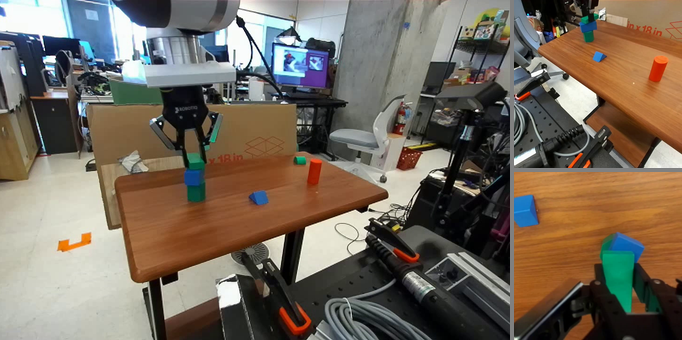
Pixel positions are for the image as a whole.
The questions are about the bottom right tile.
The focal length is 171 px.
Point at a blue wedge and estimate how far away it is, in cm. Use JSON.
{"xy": [524, 211], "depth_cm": 22.1}
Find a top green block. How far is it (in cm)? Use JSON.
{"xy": [619, 276], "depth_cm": 15.9}
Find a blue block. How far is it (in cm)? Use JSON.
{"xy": [627, 245], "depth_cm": 17.5}
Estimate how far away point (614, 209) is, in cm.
23.2
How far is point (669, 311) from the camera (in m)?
0.089
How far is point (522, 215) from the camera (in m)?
0.227
